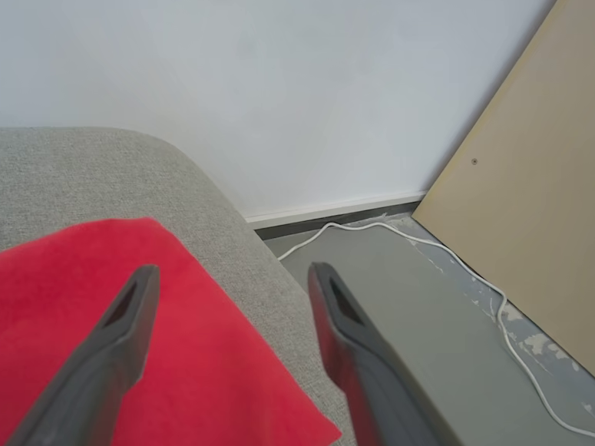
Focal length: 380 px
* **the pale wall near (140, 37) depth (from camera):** 423 mm
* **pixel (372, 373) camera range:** 75 mm
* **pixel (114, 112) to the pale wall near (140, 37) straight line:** 97 mm
